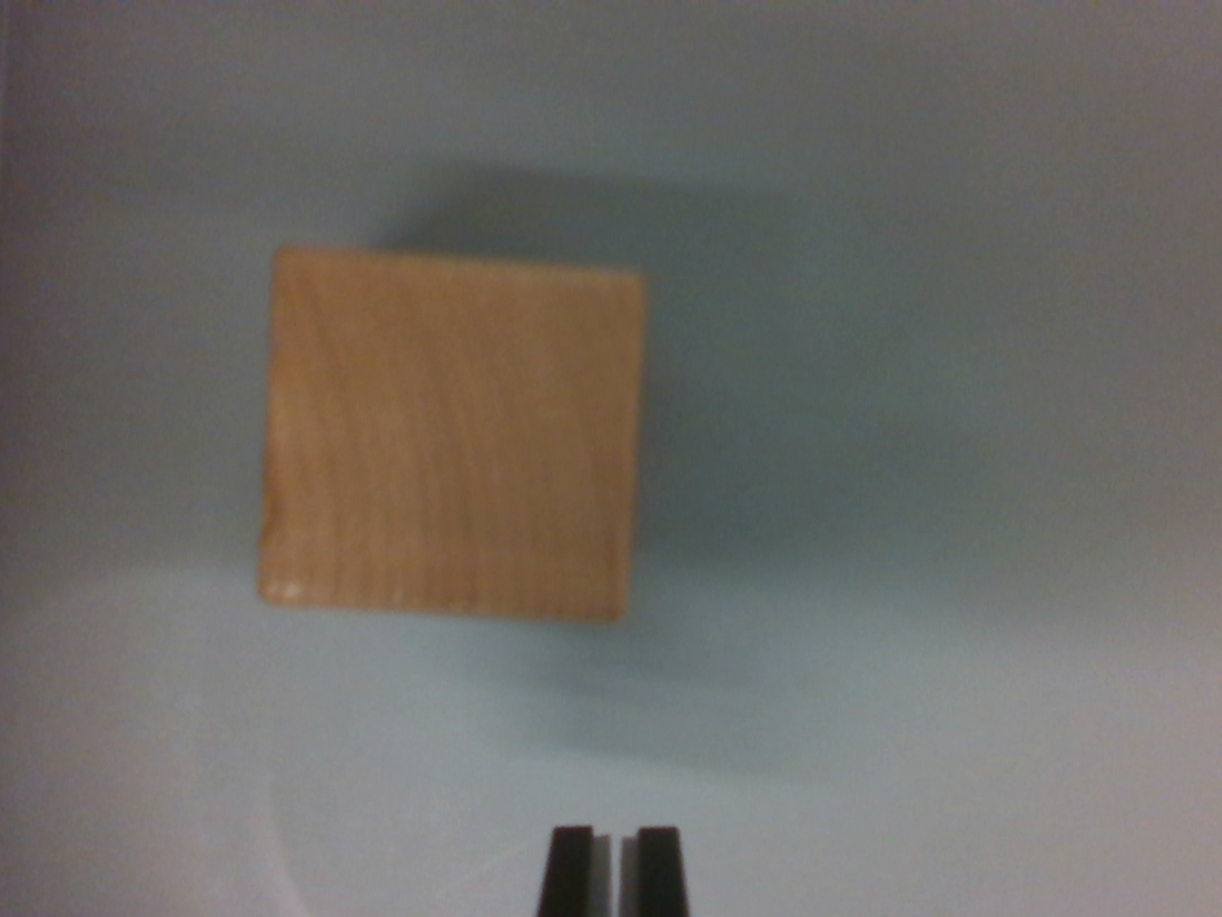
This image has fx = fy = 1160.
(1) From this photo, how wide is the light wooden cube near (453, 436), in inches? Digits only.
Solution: 1.7
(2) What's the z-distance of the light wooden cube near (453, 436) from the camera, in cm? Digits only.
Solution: 13.7
